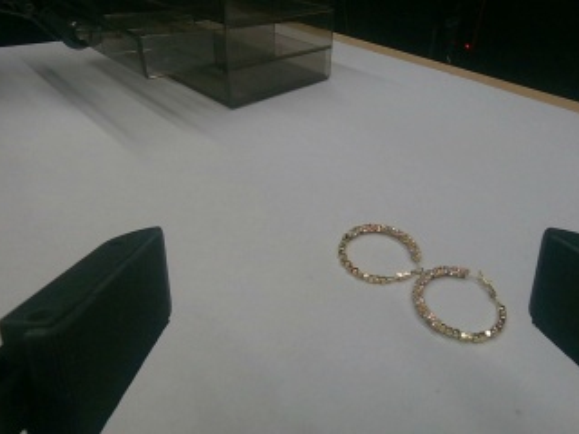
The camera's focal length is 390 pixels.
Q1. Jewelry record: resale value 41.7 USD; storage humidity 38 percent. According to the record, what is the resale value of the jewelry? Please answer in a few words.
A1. 41.7 USD

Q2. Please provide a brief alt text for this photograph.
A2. Two sparkly hoop earrings on a white surface

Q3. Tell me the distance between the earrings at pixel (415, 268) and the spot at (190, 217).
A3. 13 cm

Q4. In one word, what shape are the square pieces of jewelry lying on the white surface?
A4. Round

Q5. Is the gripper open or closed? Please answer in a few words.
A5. The gripper is open.

